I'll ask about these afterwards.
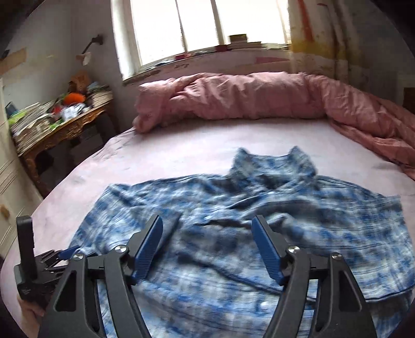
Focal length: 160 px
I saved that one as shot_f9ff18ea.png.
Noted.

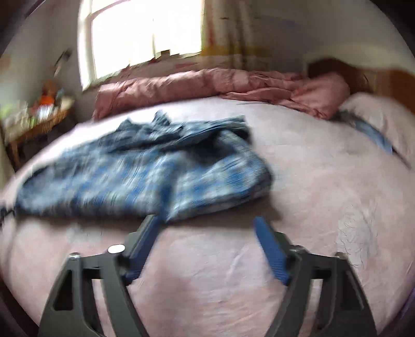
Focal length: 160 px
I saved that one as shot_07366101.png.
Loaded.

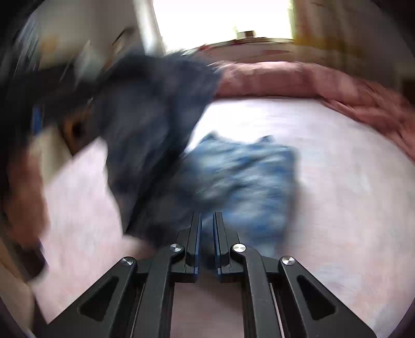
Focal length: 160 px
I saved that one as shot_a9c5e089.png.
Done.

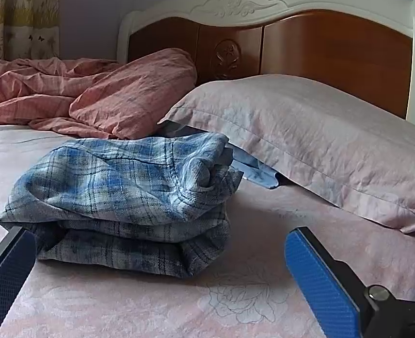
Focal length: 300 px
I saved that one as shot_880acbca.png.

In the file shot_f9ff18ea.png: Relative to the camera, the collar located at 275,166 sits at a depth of 34.4 centimetres.
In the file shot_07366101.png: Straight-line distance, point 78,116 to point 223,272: 193.2 centimetres.
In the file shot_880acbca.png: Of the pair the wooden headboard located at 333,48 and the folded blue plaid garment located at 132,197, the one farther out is the wooden headboard.
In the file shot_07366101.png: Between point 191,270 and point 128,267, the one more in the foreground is point 128,267.
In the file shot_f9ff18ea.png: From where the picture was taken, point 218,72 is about 83.0 centimetres away.
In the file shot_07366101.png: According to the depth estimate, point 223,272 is 11.6 centimetres from the camera.
